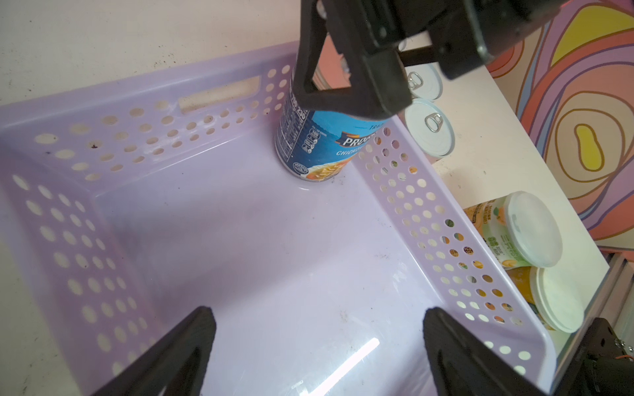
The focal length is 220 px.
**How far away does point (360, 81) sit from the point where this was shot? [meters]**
0.096 meters

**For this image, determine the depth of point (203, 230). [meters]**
0.196 meters

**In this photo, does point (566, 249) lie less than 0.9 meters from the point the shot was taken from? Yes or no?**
yes

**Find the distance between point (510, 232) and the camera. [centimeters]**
22.3 centimeters

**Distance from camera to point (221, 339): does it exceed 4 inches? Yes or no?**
yes

